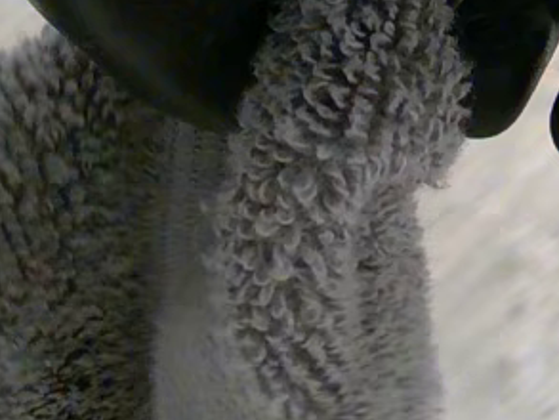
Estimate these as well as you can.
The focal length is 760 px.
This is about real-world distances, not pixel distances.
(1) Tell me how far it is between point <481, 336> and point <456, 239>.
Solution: 82 millimetres
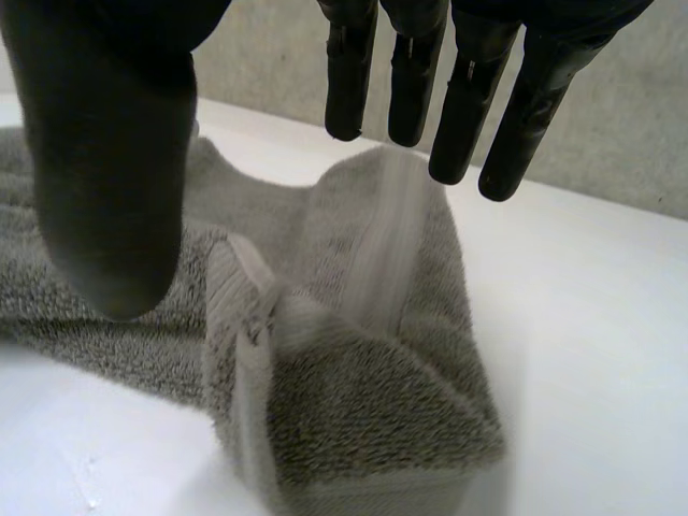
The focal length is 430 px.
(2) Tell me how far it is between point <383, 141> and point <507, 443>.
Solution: 527 millimetres
